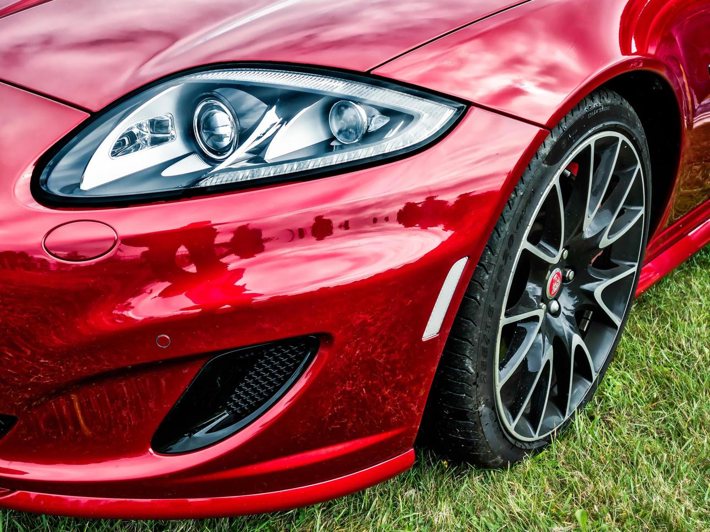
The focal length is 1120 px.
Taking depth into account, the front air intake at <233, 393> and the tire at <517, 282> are 2 ft apart.
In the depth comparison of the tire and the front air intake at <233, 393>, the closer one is the front air intake.
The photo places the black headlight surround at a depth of 6 ft.
